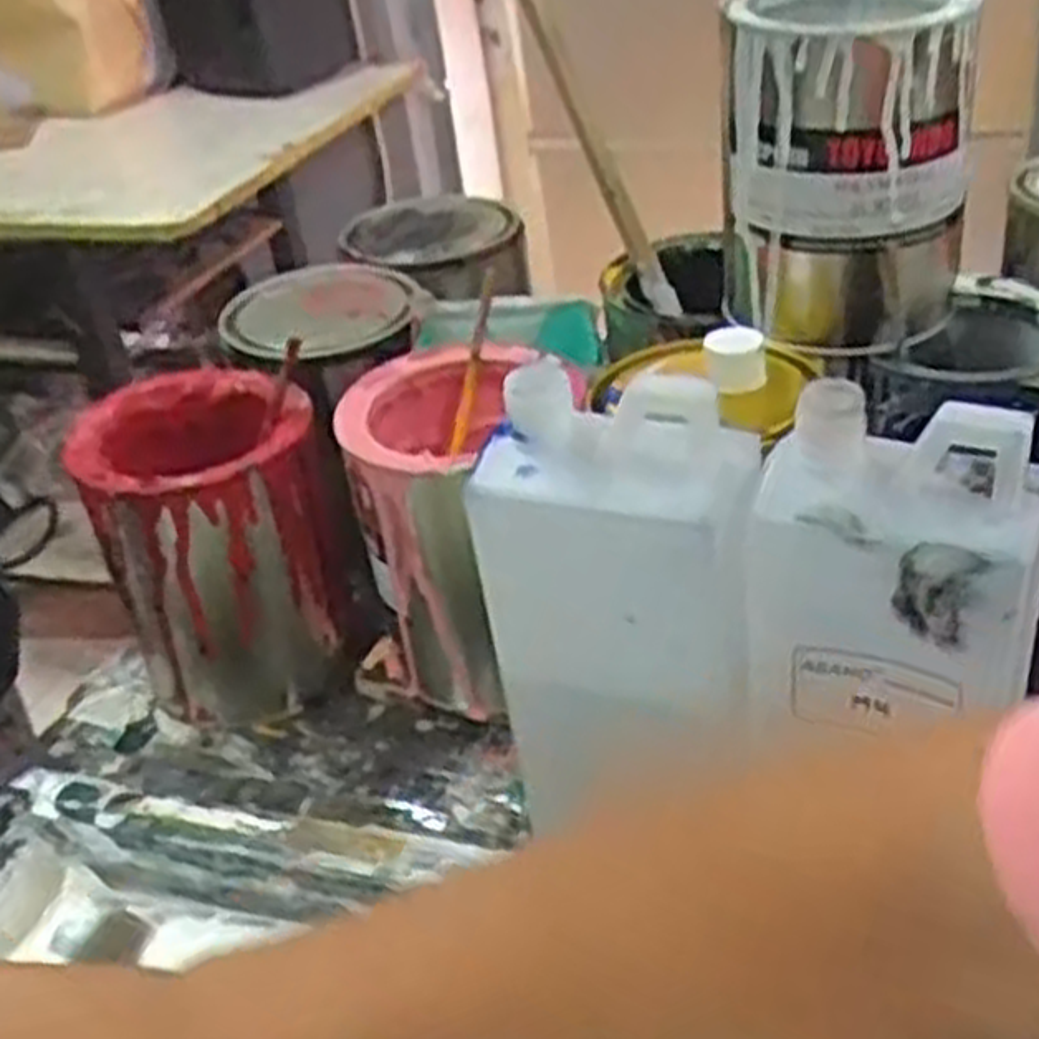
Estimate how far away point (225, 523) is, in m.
0.58
